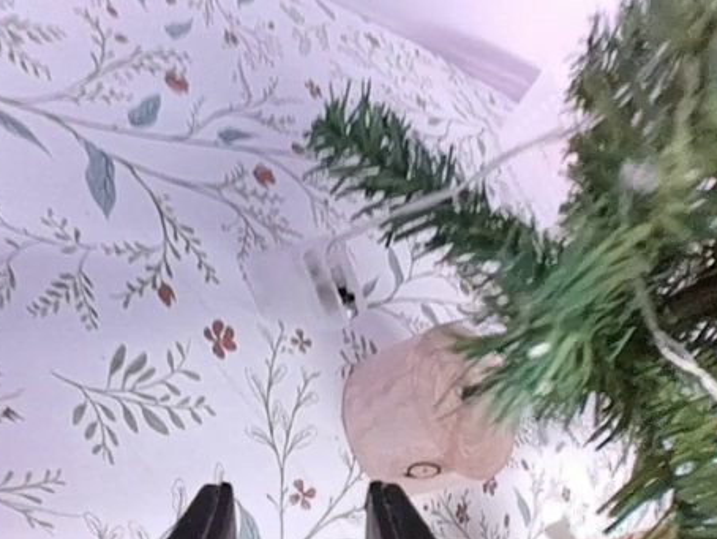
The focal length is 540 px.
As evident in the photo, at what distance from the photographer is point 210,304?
237mm

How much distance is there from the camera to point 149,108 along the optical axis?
0.848 feet

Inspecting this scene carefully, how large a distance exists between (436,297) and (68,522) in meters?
0.265

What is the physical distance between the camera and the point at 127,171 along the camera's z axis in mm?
233

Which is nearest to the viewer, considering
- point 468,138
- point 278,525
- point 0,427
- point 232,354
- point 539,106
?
point 0,427

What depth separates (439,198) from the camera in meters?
0.203

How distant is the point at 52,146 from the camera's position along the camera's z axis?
0.210 meters

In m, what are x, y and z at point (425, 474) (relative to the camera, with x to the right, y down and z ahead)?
(0.032, 0.095, 0.238)

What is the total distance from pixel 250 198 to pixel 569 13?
1.792 ft

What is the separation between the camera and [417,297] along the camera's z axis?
347 millimetres

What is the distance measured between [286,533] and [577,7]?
0.668 m

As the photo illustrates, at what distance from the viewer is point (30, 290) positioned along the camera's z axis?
0.180m

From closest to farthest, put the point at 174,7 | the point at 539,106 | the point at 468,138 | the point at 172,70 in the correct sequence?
the point at 172,70
the point at 174,7
the point at 468,138
the point at 539,106

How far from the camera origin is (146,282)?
0.218 meters

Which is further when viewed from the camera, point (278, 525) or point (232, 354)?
point (232, 354)

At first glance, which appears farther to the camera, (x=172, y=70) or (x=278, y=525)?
(x=172, y=70)

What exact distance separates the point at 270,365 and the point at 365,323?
7.4cm

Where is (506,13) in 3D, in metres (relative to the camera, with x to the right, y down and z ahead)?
(0.184, -0.303, 0.583)

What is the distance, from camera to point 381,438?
243 millimetres

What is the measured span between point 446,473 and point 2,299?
0.200 metres

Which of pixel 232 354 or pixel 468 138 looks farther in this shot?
pixel 468 138

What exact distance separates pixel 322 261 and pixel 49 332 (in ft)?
0.517

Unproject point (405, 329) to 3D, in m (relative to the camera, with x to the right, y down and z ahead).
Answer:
(0.028, 0.036, 0.323)
